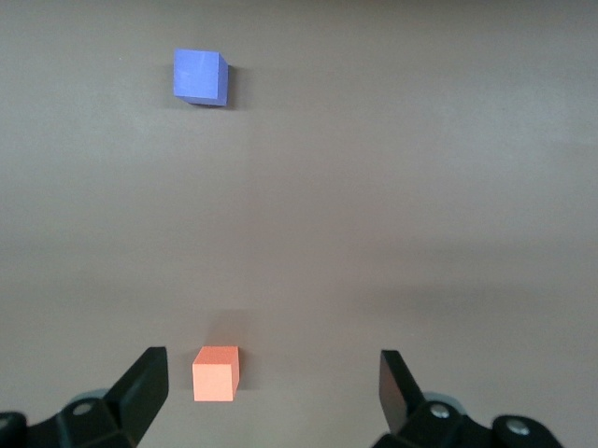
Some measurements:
(1) Where is the blue block relative to my fingertips, in my own frame, in cm? Use signs: + is left and down and forward.
Solution: +12.1, -22.9, +34.7
